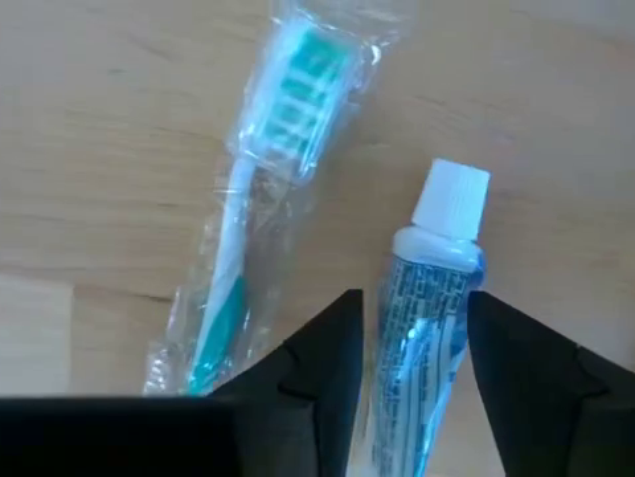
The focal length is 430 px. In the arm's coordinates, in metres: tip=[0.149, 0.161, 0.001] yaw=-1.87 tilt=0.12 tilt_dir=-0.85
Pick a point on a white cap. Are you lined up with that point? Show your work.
White cap: pixel (451, 200)
Spot straight below the gripper: (421, 309)
Offset right in the picture ≈ 0.007 m
Offset up in the picture ≈ 0.027 m
Picture right, in the arm's axes = (cos(yaw), sin(yaw)) = (cos(-1.87), sin(-1.87)) = (-0.295, -0.956)
Picture up, in the arm's axes = (-sin(yaw), cos(yaw)) = (0.956, -0.295)
Move = offset right × picture right + offset up × picture up = 0.007 × (-0.295, -0.956) + 0.027 × (0.956, -0.295) = (0.024, -0.015) m
New position = tip + move = (0.149, 0.161) + (0.024, -0.015) = (0.173, 0.146) m
Length of the move = √(0.024² + (-0.015)²) = 0.028 m
Lined up (within 0.02 m)? 0.028 ≥ 0.02, so no
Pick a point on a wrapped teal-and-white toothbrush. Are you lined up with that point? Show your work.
Wrapped teal-and-white toothbrush: pixel (270, 166)
Spot straight below the gripper: (421, 309)
Offset right in the picture ≈ -0.038 m
Offset up in the picture ≈ 0.035 m
Picture right, in the arm's axes = (cos(yaw), sin(yaw)) = (cos(-1.87), sin(-1.87)) = (-0.295, -0.956)
Picture up, in the arm's axes = (-sin(yaw), cos(yaw)) = (0.956, -0.295)
Move = offset right × picture right + offset up × picture up = -0.038 × (-0.295, -0.956) + 0.035 × (0.956, -0.295) = (0.045, 0.026) m
New position = tip + move = (0.149, 0.161) + (0.045, 0.026) = (0.194, 0.187) m
Length of the move = √(0.045² + 0.026²) = 0.052 m
Lined up (within 0.02 m)? 0.052 ≥ 0.02, so no
